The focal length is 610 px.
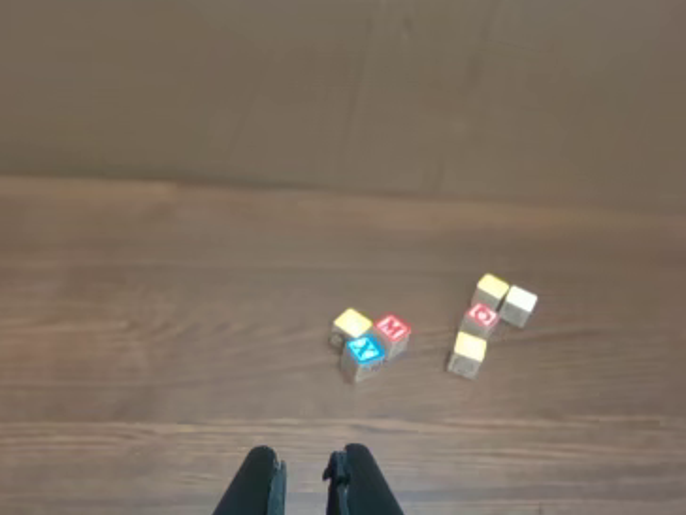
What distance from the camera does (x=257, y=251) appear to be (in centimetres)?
72.9

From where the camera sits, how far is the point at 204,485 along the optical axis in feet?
1.635

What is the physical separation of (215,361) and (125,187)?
305mm

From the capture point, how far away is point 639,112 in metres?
0.851

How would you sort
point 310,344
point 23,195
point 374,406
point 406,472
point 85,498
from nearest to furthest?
1. point 85,498
2. point 406,472
3. point 374,406
4. point 310,344
5. point 23,195

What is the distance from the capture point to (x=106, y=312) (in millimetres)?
616

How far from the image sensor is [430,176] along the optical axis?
0.869m

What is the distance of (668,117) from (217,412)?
2.354ft

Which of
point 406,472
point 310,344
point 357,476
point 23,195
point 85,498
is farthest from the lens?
point 23,195

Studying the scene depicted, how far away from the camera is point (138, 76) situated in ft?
2.363

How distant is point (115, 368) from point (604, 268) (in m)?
0.622

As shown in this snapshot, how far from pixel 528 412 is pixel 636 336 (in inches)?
8.04

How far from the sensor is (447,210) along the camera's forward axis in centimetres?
86.8

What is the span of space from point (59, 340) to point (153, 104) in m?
0.323

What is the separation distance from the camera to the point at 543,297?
0.762 meters

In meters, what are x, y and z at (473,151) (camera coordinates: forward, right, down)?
(0.853, 0.178, -0.144)

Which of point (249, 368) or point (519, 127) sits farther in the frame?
point (519, 127)

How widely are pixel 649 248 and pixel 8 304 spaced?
0.822 metres

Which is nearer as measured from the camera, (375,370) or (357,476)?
(357,476)

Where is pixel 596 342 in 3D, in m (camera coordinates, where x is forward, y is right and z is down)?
(0.720, 0.289, 0.097)

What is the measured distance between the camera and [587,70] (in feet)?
2.621

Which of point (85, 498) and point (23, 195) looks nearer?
point (85, 498)

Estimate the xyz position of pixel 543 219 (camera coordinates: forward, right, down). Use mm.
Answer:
(894, 284, -53)
